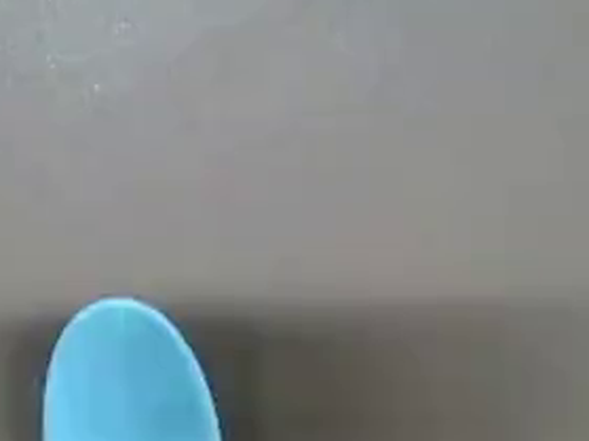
How far back from the lens is the spot at x=117, y=70?
148 millimetres
Quick one: depth of the spot at x=311, y=144?
152 millimetres
Depth of the spot at x=24, y=55 from the viewer?
146 millimetres
What distance is the spot at x=385, y=22 from the camera at?
152 millimetres
Say whether the spot at x=334, y=43 is located less than 360 millimetres from the camera that shot this.
yes
How far is the spot at x=66, y=140 from where the picture was taken?
148 millimetres
